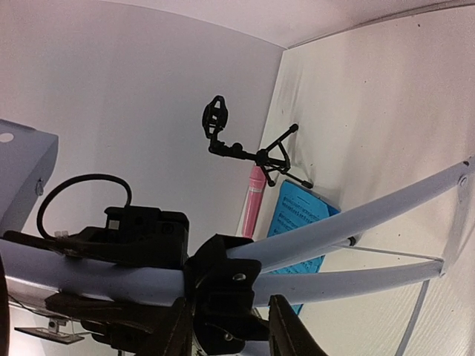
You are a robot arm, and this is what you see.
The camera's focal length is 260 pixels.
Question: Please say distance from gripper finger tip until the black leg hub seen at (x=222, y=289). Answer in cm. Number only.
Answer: 0.9

